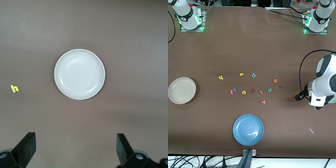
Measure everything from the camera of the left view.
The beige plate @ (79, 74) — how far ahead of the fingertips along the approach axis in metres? Around 0.403 m forward.
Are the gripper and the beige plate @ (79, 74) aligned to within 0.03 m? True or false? False
